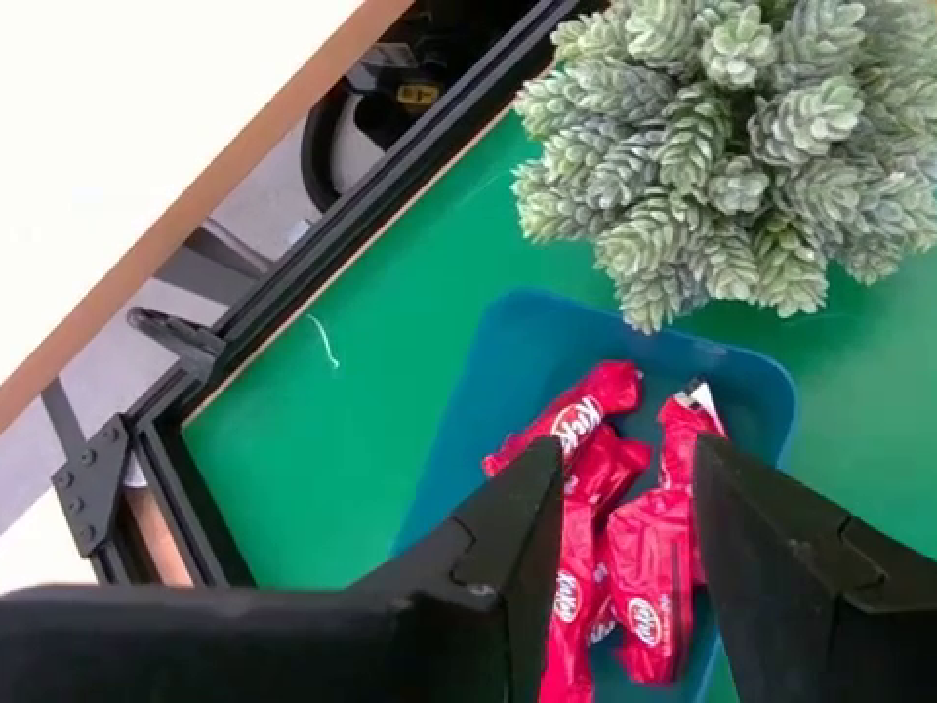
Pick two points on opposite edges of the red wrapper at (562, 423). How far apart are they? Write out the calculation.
Real size ≈ 2.3 cm
Edge pixels: (548, 405), (580, 444)
Apparent size = √((580 − 548)² + (444 − 405)²) = 50 px
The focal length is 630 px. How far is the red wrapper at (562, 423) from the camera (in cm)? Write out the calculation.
Depth = focal length × real size ÷ apparent size = 630 × 2.3 ÷ 50 = 29.0 cm
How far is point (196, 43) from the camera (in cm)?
43.2
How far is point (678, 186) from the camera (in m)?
0.188
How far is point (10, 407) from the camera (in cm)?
43.4
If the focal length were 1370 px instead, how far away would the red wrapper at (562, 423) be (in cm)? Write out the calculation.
Depth = focal length × real size ÷ apparent size = 1370 × 2.3 ÷ 50 = 63.0 cm
